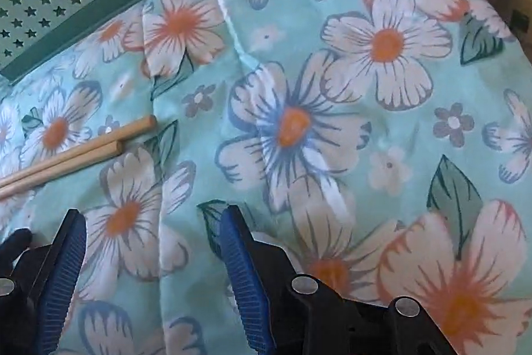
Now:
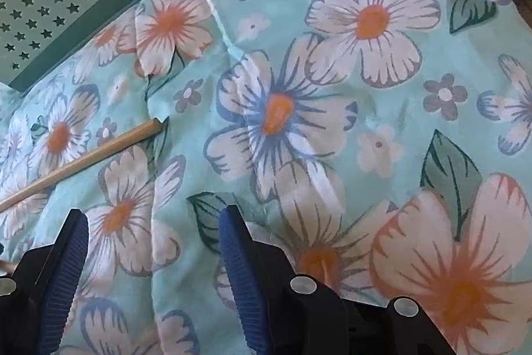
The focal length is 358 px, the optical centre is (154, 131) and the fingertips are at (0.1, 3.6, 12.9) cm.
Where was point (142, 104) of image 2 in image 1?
[147, 104]
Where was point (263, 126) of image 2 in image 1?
[278, 138]
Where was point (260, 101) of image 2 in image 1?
[274, 113]
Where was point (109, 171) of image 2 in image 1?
[112, 172]
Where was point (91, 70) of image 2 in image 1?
[94, 65]
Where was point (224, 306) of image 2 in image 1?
[233, 313]
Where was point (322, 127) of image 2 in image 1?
[336, 144]
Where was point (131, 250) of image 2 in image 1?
[137, 254]
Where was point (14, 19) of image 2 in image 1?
[13, 5]
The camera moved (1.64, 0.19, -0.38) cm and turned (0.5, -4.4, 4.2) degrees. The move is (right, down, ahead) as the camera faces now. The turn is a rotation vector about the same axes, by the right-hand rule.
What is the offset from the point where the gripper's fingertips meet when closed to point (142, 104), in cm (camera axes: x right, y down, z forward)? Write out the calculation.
Same point in image 1: (147, 104)
Lens distortion: small
Corrected for the turn = (147, 104) rotated by (-0.5, 4.4, -4.2) degrees = (173, 107)
Parallax in x = 173 − 142 = 31 px
Pixels from centre = 173 − 154 = 19 px
Depth = (focal length × move right − pixels from centre × move ahead) / parallax = (358 × 1.64 − 19 × (-0.38)) / 31 = (587.12 − (-7.22)) / 31 = 594.34 / 31 = 19.2 cm
Right of the camera = (x − centre x) × depth / focal length = (142 − 154) × 19.2 / 358 = -0.6 cm
Down from the camera = (y − centre y) × depth / focal length = (104 − 131) × 19.2 / 358 = -1.4 cm
From the fingertips = (right, down, depth) − fingertips = (-0.6, -1.4, 19.2) − (0.1, 3.6, 12.9) = (-0.7, -5.0, 6.3) cm
Between the fingers? no
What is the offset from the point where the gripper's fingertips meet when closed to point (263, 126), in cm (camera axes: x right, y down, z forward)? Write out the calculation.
Same point in image 1: (278, 138)
Lens distortion: small
Corrected for the turn = (278, 138) rotated by (-0.5, 4.4, -4.2) degrees = (310, 131)
Parallax in x = 310 − 263 = 47 px
Pixels from centre = 310 − 154 = 156 px
Depth = (focal length × move right − pixels from centre × move ahead) / parallax = (358 × 1.64 − 156 × (-0.38)) / 47 = (587.12 − (-59.28)) / 47 = 646.4 / 47 = 13.8 cm
Right of the camera = (x − centre x) × depth / focal length = (263 − 154) × 13.8 / 358 = 4.2 cm
Down from the camera = (y − centre y) × depth / focal length = (126 − 131) × 13.8 / 358 = -0.2 cm
From the fingertips = (right, down, depth) − fingertips = (4.2, -0.2, 13.8) − (0.1, 3.6, 12.9) = (4.1, -3.8, 0.9) cm
Between the fingers? no
